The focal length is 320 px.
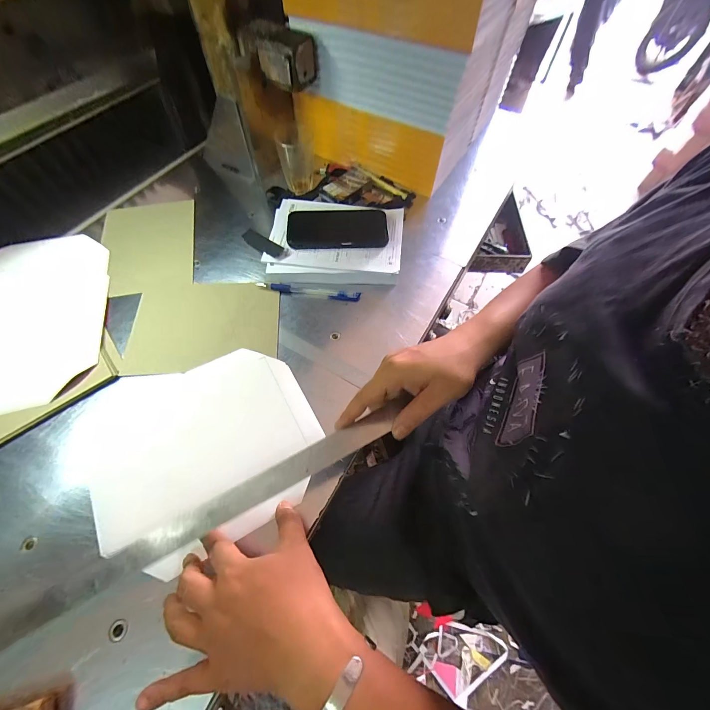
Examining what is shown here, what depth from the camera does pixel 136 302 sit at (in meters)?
0.480

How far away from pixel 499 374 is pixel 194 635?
352 mm

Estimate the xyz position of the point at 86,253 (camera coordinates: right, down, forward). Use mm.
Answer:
(-428, -162, 508)

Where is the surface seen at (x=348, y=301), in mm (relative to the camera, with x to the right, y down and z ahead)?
(-10, -82, 490)

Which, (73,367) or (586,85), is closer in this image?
(73,367)

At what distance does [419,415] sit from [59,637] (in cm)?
39.7

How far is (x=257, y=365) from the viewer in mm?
432

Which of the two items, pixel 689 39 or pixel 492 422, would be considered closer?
pixel 492 422

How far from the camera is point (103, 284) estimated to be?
0.485 meters

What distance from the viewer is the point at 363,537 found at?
485 millimetres

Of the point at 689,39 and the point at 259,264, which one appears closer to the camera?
the point at 259,264

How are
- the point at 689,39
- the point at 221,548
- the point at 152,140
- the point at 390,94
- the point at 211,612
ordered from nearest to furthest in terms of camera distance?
the point at 211,612
the point at 221,548
the point at 390,94
the point at 152,140
the point at 689,39

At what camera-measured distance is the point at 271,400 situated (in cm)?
41.2

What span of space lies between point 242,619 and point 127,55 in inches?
30.47

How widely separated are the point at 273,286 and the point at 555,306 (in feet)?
1.249

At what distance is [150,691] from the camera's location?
0.821ft

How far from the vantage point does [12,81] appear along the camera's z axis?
15.74 inches

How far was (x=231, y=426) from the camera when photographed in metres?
0.397

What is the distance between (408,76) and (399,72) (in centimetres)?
1.4

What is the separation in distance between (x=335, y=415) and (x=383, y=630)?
81.9cm

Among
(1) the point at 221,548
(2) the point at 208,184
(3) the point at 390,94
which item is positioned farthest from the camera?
(2) the point at 208,184

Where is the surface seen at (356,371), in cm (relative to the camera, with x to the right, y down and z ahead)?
(0.2, 2.2, 44.2)

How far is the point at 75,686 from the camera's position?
0.282 meters
